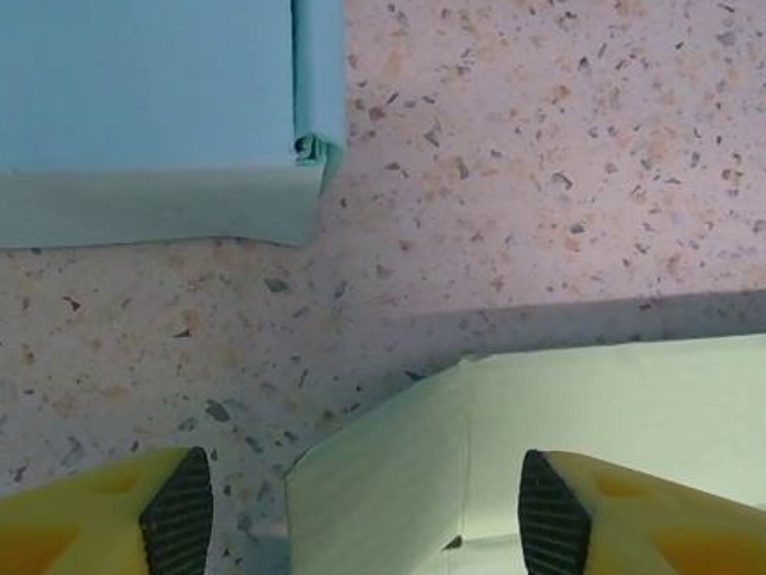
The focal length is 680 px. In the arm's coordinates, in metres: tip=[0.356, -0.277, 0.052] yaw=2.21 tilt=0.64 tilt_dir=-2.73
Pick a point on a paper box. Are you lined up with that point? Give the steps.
Paper box: at (70, 30)
Spot straight below the gripper: (339, 449)
Offset right in the picture ≈ -0.042 m
Offset up in the picture ≈ 0.061 m
Picture right, in the arm's axes = (cos(yaw), sin(yaw)) = (cos(2.21), sin(2.21)) = (-0.597, 0.803)
Picture up, in the arm's axes = (-sin(yaw), cos(yaw)) = (-0.803, -0.597)
Move = offset right × picture right + offset up × picture up = -0.042 × (-0.597, 0.803) + 0.061 × (-0.803, -0.597) = (-0.024, -0.070) m
Goal = tip + move = (0.356, -0.277) + (-0.024, -0.070) = (0.332, -0.347) m
Distance to move = √((-0.024)² + (-0.070)²) = 0.074 m
Lined up (within 0.02 m)? 0.074 ≥ 0.02, so no
